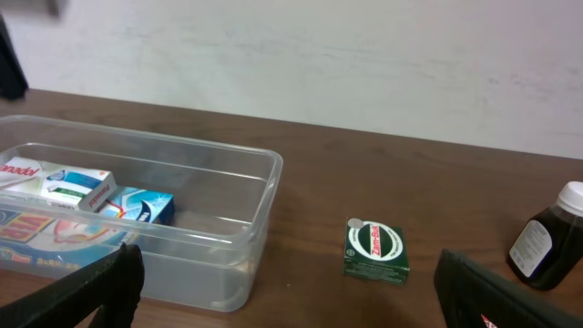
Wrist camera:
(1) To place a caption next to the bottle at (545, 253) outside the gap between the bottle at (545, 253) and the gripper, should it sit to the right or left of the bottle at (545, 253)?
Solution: Right
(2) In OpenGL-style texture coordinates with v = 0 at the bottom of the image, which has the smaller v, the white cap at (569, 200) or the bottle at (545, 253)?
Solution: The bottle
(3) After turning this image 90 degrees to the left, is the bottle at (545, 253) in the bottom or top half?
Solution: Top
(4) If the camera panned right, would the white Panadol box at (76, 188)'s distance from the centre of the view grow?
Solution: Yes
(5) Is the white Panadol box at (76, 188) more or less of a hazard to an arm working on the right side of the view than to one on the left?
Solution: Less
